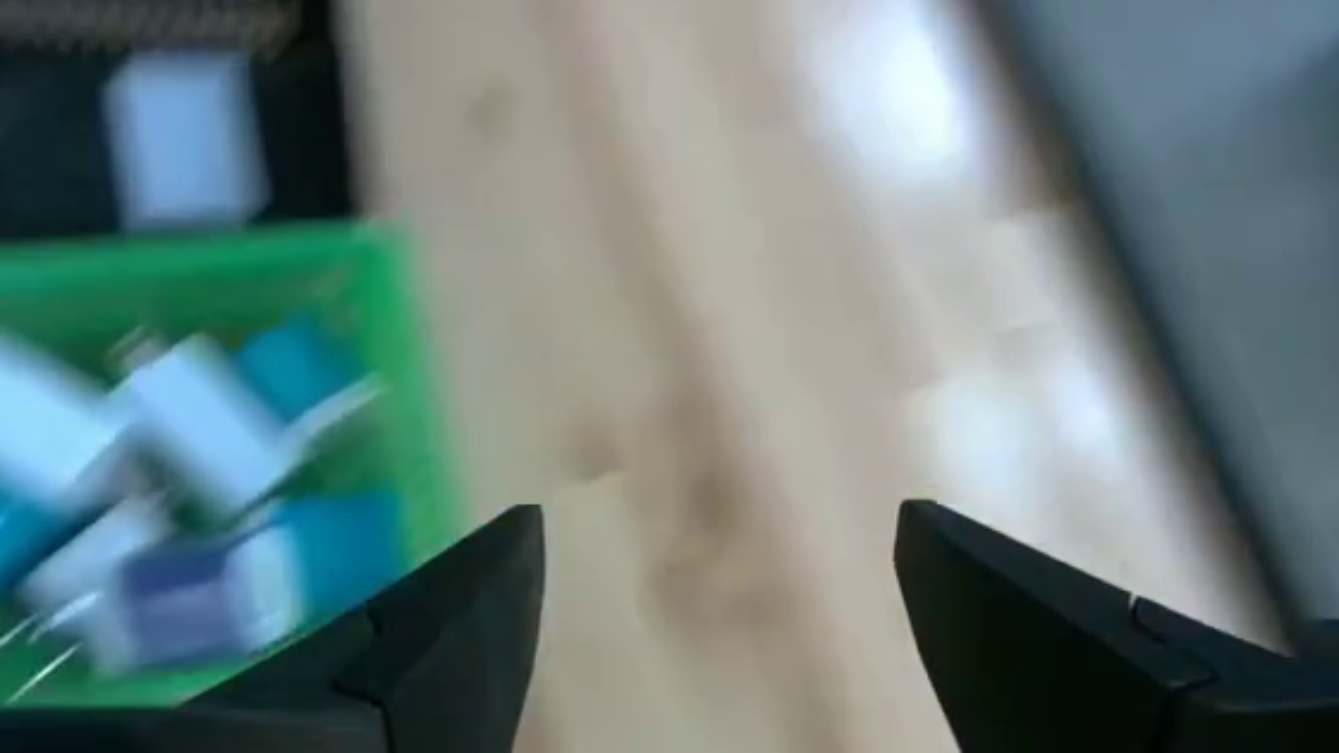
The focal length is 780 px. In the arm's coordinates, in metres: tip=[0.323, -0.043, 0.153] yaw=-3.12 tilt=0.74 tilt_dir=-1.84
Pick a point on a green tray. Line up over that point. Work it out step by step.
Green tray: pixel (147, 443)
Going straight down, the gripper lands at: (572, 628)
Error right in the picture ≈ -0.122 m
Error up in the picture ≈ 0.042 m
Picture right, in the arm's axes = (cos(yaw), sin(yaw)) = (cos(-3.12), sin(-3.12)) = (-1.000, -0.022)
Picture up, in the arm's axes = (-sin(yaw), cos(yaw)) = (0.022, -1.000)
Move = error right * picture right + error up * picture up = -0.122 * (-1.000, -0.022) + 0.042 * (0.022, -1.000) = (0.123, -0.039) m
Target = tip + move = (0.323, -0.043) + (0.123, -0.039) = (0.446, -0.082) m
Length of the move = sqrt(0.123^2 + (-0.039)^2) = 0.129 m
Already lined up (within 0.02 m)? 0.129 >= 0.02, so no
